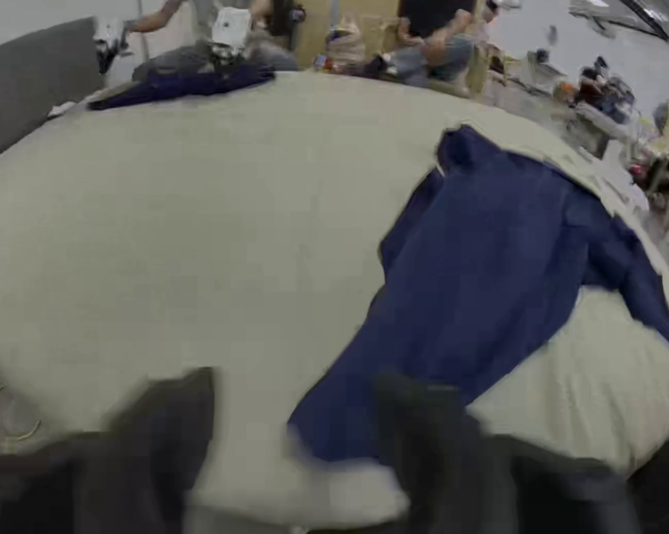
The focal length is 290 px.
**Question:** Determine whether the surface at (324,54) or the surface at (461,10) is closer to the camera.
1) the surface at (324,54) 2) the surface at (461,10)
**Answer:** 2)

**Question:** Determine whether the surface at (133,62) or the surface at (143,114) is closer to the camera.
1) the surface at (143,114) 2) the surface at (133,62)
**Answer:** 1)

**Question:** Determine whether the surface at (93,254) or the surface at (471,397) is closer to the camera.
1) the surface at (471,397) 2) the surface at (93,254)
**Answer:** 1)

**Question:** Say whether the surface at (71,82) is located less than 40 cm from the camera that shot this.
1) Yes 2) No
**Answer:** 2)

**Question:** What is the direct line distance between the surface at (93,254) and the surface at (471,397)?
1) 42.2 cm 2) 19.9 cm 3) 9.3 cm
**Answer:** 1)

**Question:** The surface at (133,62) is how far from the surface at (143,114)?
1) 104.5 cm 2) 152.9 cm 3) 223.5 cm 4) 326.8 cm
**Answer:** 1)

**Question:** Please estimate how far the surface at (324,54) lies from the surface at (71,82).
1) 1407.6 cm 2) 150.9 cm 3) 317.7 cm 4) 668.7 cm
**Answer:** 2)

